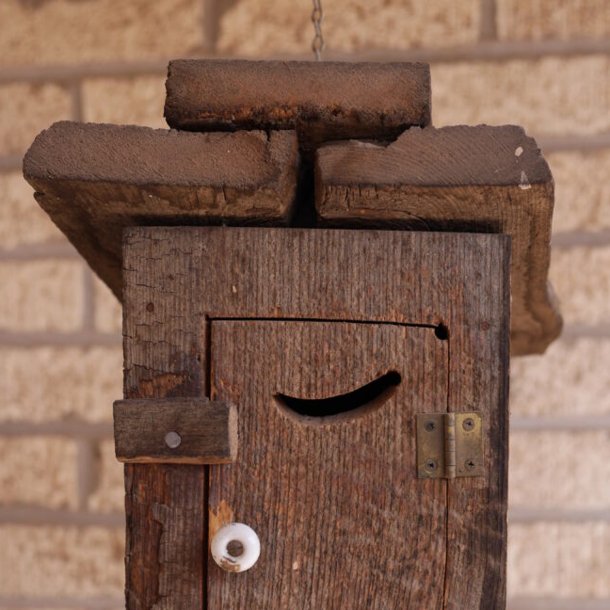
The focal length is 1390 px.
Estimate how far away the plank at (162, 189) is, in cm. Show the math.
Endpoints: (22, 174), (297, 187)
Actual span ~ 12.3 cm
Apparent span = sqrt((297 - 22)**2 + (187 - 174)**2) = 275 px
Depth = focal length * actual span / apparent span = 1390 * 12.3 / 275 = 62.2 cm
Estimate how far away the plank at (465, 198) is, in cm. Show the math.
Endpoints: (316, 211), (553, 211)
Actual span ~ 10.5 cm
Apparent span = 553 - 316 = 237 px
Depth = focal length * actual span / apparent span = 1390 * 10.5 / 237 = 61.6 cm
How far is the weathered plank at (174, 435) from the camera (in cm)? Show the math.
Endpoints: (113, 430), (237, 430)
Actual span ~ 4.9 cm
Apparent span = 237 - 113 = 124 px
Depth = focal length * actual span / apparent span = 1390 * 4.9 / 124 = 54.9 cm
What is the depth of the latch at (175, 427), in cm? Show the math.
Endpoints: (113, 431), (237, 431)
Actual span ~ 4.9 cm
Apparent span = 237 - 113 = 124 px
Depth = focal length * actual span / apparent span = 1390 * 4.9 / 124 = 54.9 cm
